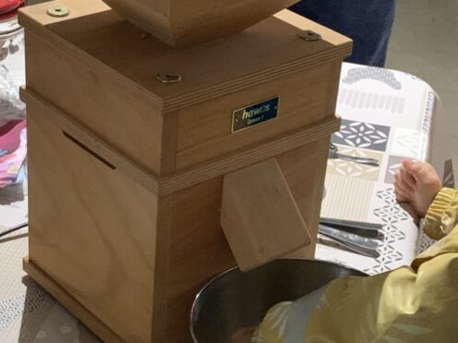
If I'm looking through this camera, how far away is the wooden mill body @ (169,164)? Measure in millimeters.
1246 mm.
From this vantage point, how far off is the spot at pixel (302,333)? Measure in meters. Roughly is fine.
1.23 m.
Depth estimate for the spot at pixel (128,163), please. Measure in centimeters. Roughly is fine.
126 cm.
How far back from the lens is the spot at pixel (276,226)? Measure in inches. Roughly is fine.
51 in.
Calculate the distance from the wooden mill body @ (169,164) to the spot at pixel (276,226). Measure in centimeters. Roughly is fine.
12 cm.
